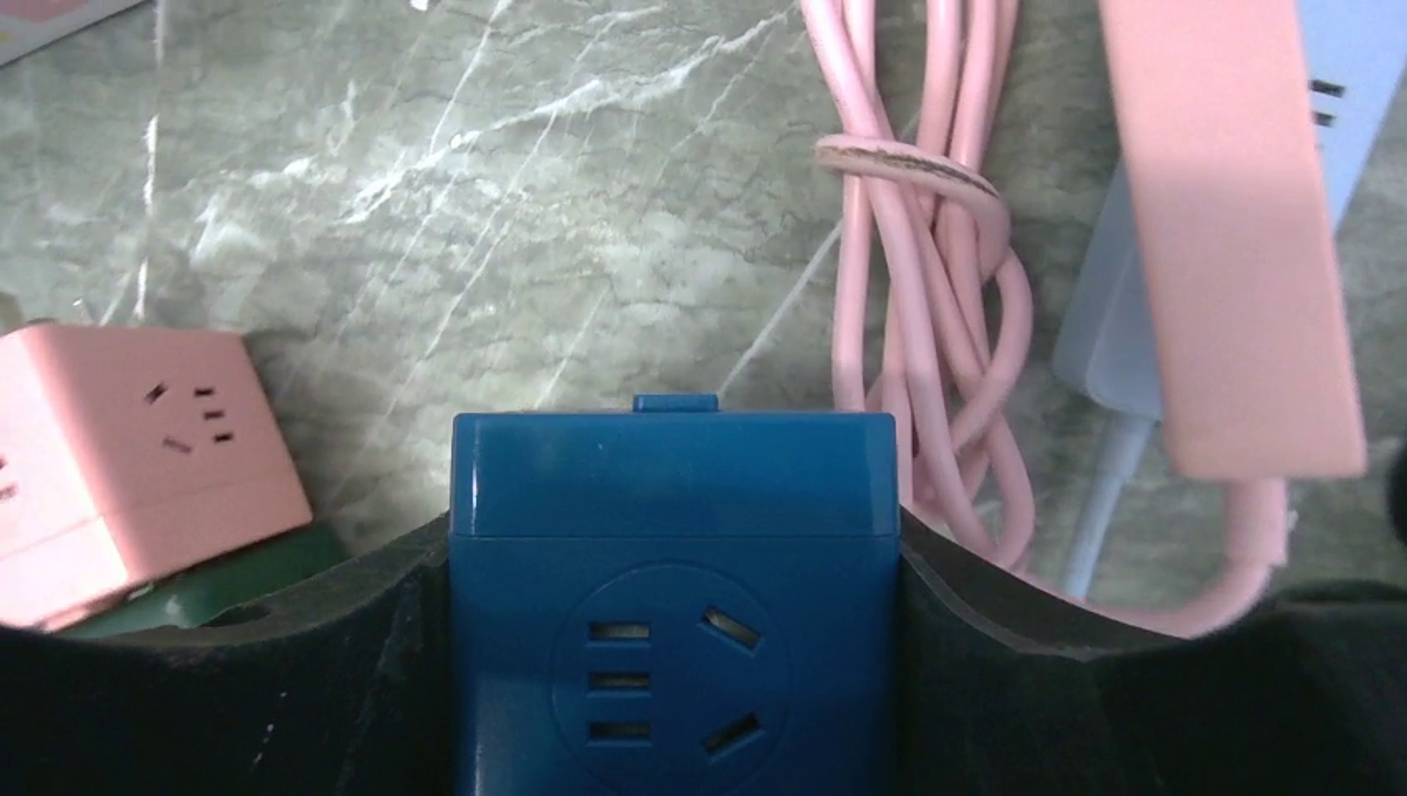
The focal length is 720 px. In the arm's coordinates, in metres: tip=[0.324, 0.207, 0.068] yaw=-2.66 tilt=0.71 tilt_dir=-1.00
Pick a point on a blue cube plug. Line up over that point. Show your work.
Blue cube plug: at (676, 529)
Where the gripper would land: (712, 426)
Gap right in the picture ≈ 0.004 m
Gap up in the picture ≈ 0.009 m (as if seen from straight overhead; perspective puts the point's pixel below the landing spot)
Picture right, in the arm's axes = (cos(yaw), sin(yaw)) = (cos(-2.66), sin(-2.66)) = (-0.886, -0.463)
Picture up, in the arm's axes = (-sin(yaw), cos(yaw)) = (0.463, -0.886)
Move = gap right × picture right + gap up × picture up = 0.004 × (-0.886, -0.463) + 0.009 × (0.463, -0.886) = (0.001, -0.010) m
Goal = tip + move = (0.324, 0.207) + (0.001, -0.010) = (0.325, 0.197) m
Length of the move = √(0.001² + (-0.010)²) = 0.010 m
Already lined up (within 0.02 m)? 0.010 < 0.02, so yes
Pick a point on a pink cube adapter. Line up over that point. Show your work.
Pink cube adapter: at (148, 476)
Where the gripper would land: (712, 426)
Gap right in the picture ≈ -0.122 m
Gap up in the picture ≈ -0.002 m
Picture right, in the arm's axes = (cos(yaw), sin(yaw)) = (cos(-2.66), sin(-2.66)) = (-0.886, -0.463)
Picture up, in the arm's axes = (-sin(yaw), cos(yaw)) = (0.463, -0.886)
Move = gap right × picture right + gap up × picture up = -0.122 × (-0.886, -0.463) + (-0.002) × (0.463, -0.886) = (0.107, 0.058) m
Goal = tip + move = (0.324, 0.207) + (0.107, 0.058) = (0.431, 0.265) m
Length of the move = √(0.107² + 0.058²) = 0.122 m
Already lined up (within 0.02 m)? 0.122 ≥ 0.02, so no
